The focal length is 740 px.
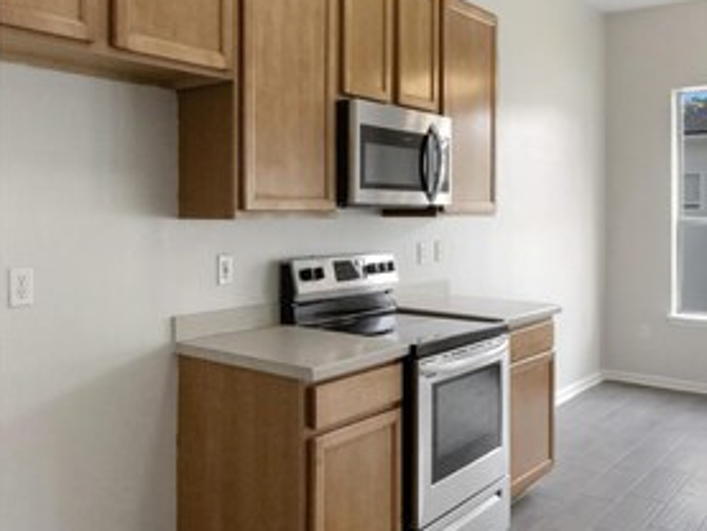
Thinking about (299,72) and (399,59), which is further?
(399,59)

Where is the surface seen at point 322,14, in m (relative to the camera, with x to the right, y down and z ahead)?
(-0.12, -0.92, 2.74)

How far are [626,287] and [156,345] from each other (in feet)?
14.7

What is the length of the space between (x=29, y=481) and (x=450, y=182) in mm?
2238

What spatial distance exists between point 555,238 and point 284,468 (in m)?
3.59

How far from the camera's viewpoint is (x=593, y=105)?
19.2ft

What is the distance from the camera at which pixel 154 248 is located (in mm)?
2452

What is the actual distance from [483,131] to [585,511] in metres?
1.89

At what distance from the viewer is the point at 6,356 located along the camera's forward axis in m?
2.02

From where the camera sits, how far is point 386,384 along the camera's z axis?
2.47 m

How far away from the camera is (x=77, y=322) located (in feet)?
7.28

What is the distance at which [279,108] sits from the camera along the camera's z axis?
100 inches

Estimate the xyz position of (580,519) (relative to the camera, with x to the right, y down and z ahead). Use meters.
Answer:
(0.99, 1.13, 3.33)

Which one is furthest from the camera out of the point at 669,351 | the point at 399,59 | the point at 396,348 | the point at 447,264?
the point at 669,351

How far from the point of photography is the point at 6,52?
192 cm

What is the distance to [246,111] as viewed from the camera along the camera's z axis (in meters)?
2.41

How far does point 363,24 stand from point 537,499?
90.7 inches

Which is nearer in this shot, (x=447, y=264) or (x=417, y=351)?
(x=417, y=351)

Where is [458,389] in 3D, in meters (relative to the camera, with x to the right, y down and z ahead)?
(0.38, 0.46, 2.77)

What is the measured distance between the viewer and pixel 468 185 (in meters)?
3.69

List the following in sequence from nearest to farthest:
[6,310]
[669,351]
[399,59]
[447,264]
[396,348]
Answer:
[6,310] → [396,348] → [399,59] → [447,264] → [669,351]

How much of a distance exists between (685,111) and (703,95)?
0.50 ft
